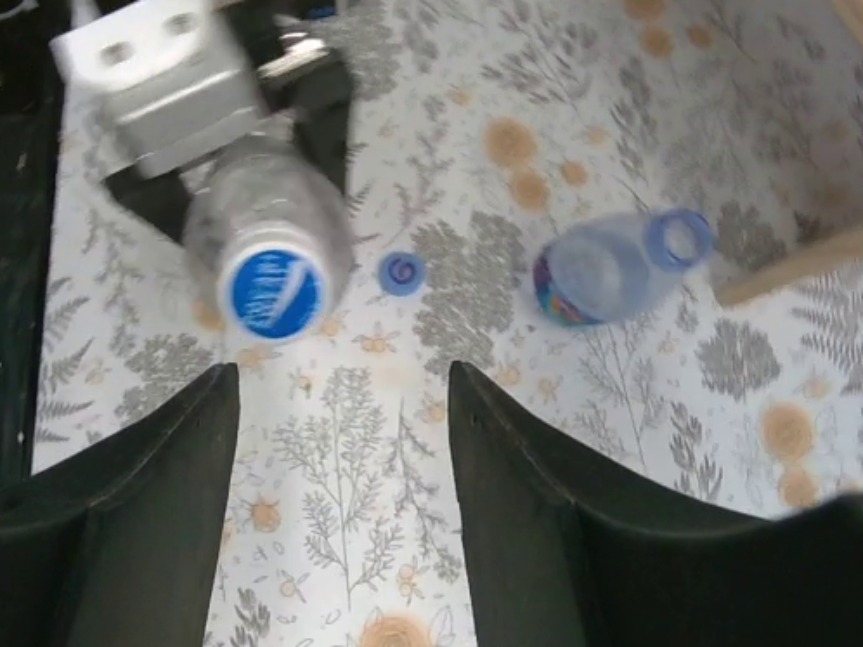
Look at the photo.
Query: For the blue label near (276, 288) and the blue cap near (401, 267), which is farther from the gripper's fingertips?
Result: blue cap
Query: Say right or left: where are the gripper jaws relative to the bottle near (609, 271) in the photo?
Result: left
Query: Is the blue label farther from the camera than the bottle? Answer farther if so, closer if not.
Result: closer
